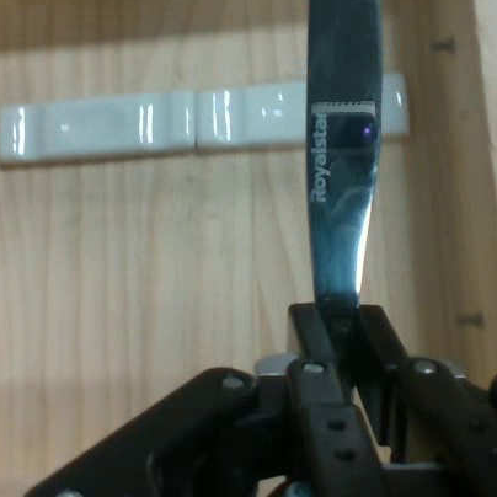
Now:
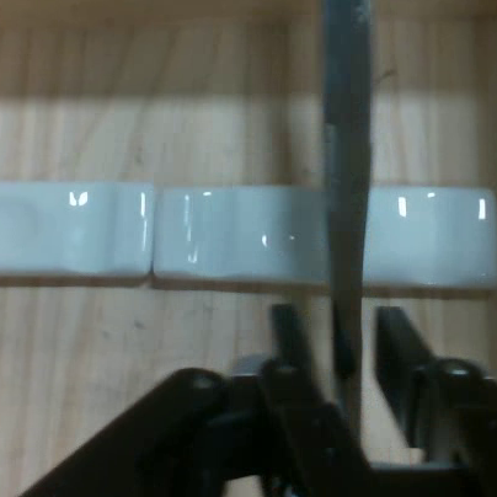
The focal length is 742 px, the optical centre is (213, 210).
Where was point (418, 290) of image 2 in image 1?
hidden
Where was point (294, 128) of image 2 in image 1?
[279, 47]
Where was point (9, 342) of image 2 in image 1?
[110, 197]
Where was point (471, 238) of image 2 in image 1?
[391, 105]
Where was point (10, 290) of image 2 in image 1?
[107, 166]
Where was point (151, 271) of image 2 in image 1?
[196, 144]
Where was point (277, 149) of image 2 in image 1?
[269, 61]
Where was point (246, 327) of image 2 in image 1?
[257, 174]
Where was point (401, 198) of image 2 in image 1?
hidden
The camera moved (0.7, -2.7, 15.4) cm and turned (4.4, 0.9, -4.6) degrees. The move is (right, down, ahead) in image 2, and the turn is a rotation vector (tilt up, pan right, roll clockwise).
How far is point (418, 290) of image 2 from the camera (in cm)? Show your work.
Match in image 1: hidden, so can't triangulate
Estimated depth ~ 24.6 cm
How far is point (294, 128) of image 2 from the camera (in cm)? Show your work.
Match in image 1: (279, 47)
Lens distortion: small
Corrected for the turn = (279, 47) rotated by (-4.4, -0.9, 4.6) degrees = (277, 111)
Shift in x = 277 - 294 = -17 px
Pixels from centre = 277 - 213 = 64 px
Depth = (focal length * move right - pixels from centre * move ahead) / shift = (742 * 0.7 - 64 * 15.4) / (-17) = (519.4 - 985.6) / (-17) = -466.2 / (-17) = 27.4 cm
